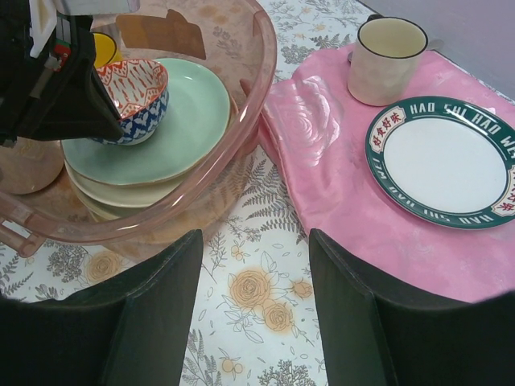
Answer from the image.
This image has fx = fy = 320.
Annotating this image, I draw a line starting at the yellow mug and ending at the gripper. Does it head left or right?
Answer:
right
Scanning this image left to right, as in English, would you reach the yellow mug after or before the centre?
Answer:
before
